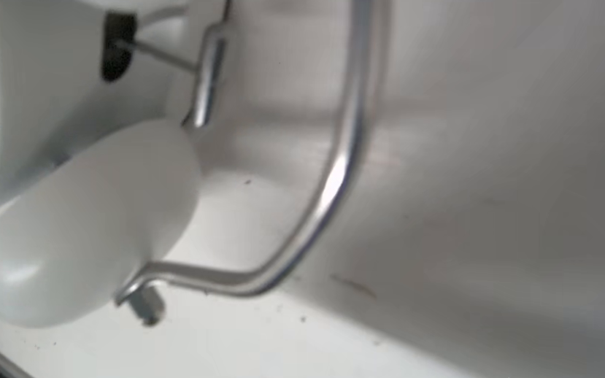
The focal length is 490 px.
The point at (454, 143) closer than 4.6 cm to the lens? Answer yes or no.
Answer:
no
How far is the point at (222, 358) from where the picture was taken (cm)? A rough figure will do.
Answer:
14 cm
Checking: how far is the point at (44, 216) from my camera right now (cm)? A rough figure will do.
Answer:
7 cm
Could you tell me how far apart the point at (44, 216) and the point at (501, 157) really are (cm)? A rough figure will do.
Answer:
7 cm
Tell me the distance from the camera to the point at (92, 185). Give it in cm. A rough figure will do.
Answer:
8 cm
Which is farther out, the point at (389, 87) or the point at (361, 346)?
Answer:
the point at (361, 346)
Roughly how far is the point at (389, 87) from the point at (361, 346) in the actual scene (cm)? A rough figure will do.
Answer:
6 cm
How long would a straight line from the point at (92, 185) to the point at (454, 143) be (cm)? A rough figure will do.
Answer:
6 cm
